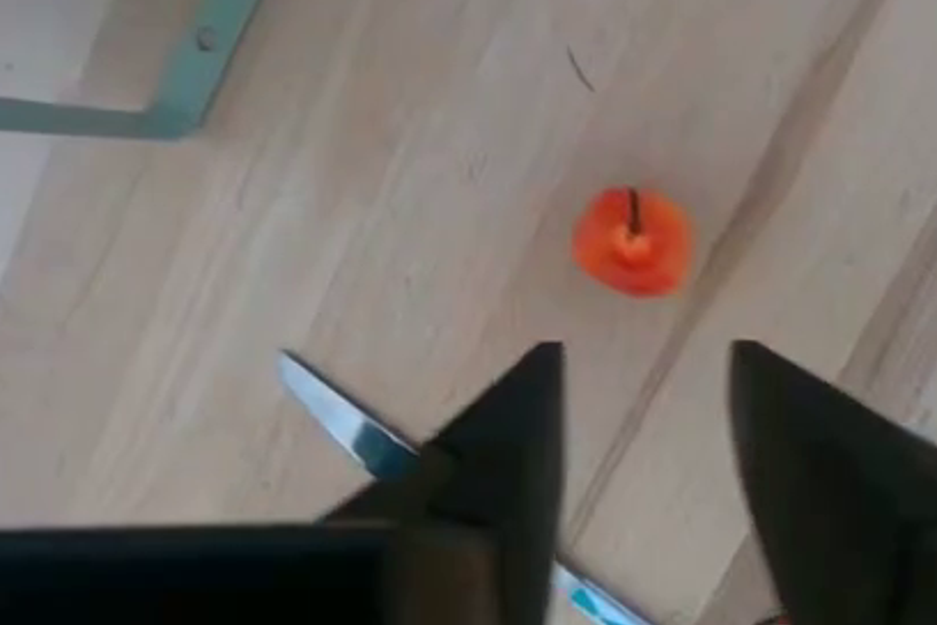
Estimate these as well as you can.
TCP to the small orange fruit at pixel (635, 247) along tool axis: 8 cm
